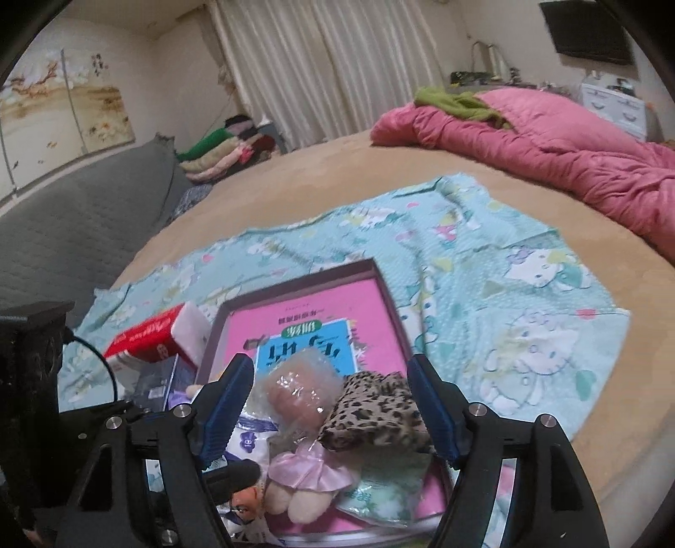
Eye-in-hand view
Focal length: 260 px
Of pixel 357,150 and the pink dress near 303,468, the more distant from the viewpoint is pixel 357,150.
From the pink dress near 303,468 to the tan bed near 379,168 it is 78.8 cm.
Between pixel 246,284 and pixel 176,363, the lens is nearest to pixel 176,363.
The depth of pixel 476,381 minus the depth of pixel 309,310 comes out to -14.0 cm.
